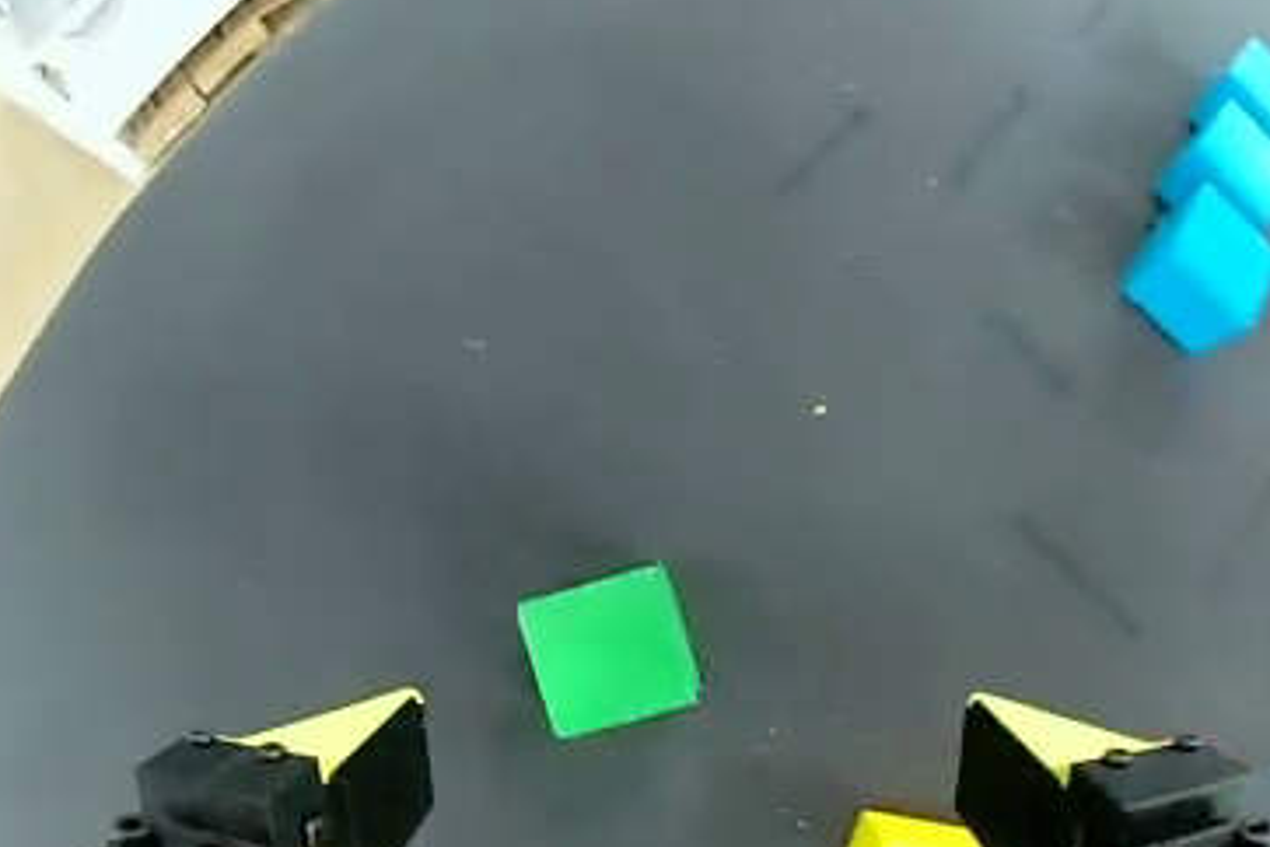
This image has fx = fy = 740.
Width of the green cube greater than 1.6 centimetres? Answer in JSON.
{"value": true}

